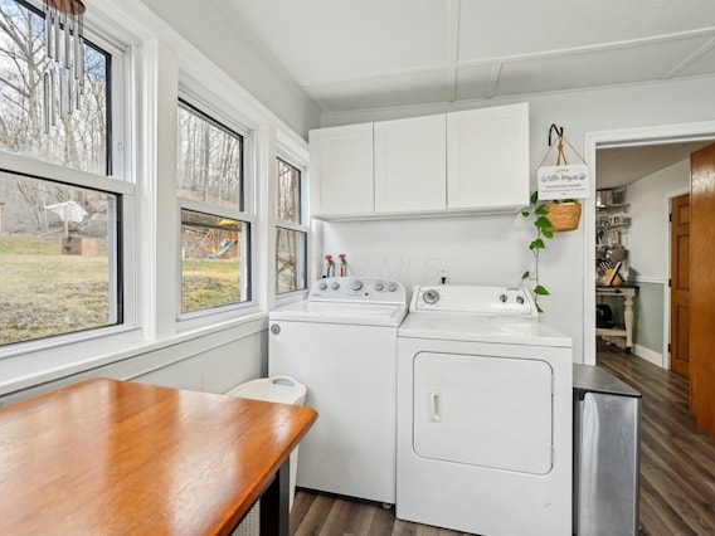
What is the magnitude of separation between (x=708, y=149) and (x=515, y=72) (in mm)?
1678

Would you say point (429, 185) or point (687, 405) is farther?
point (687, 405)

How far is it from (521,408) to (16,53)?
7.04ft

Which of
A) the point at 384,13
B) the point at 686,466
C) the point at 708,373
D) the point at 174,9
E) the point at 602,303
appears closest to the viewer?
the point at 174,9

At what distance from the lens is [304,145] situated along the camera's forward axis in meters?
2.39

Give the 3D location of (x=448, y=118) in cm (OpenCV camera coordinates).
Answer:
(58, -95, 211)

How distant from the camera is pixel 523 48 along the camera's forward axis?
1820 millimetres

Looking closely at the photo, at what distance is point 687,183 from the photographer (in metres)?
3.48

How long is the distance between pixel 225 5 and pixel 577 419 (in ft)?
8.14

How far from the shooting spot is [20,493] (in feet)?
1.61

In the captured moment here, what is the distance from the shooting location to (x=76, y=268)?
1.10 metres

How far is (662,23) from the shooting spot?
162 centimetres

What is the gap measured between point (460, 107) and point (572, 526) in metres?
2.53

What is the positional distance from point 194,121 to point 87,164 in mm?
600

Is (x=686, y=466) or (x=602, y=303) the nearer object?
(x=686, y=466)

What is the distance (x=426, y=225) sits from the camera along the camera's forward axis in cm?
250

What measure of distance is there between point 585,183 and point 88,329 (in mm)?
2598

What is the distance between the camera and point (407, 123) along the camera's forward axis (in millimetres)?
2185

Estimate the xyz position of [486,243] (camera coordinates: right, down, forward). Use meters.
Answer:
(0.93, -0.18, 2.40)

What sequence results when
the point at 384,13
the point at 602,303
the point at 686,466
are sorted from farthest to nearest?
the point at 602,303
the point at 686,466
the point at 384,13

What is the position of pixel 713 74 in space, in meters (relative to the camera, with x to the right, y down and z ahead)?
(2.23, -1.21, 2.08)

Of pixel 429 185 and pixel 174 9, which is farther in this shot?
pixel 429 185

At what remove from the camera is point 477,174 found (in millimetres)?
2082
